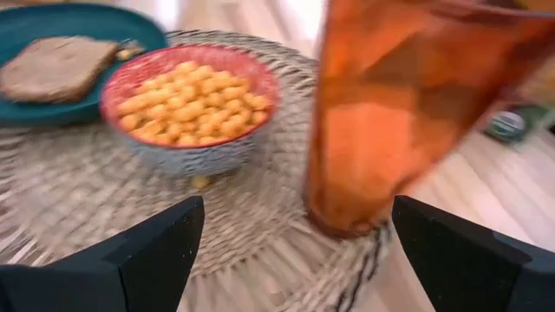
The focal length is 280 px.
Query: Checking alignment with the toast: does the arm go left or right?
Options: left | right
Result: left
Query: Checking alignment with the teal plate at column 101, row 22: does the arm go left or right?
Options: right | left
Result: left
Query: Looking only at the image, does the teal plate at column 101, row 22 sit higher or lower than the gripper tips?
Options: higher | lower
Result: higher
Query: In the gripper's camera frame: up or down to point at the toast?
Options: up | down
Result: up
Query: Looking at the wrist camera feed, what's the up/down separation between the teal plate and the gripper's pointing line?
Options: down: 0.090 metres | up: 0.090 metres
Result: up: 0.090 metres
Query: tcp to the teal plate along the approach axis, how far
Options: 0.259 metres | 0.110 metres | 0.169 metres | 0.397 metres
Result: 0.259 metres
